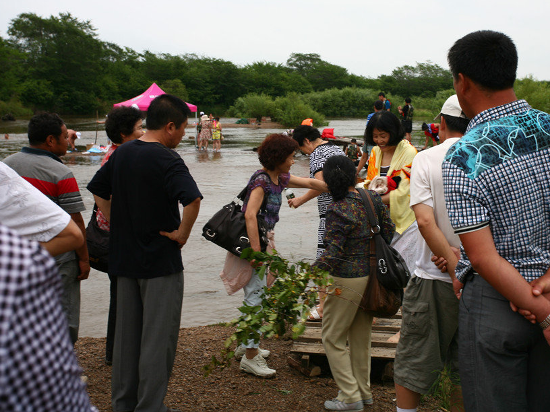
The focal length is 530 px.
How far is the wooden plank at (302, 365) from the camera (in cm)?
437.9
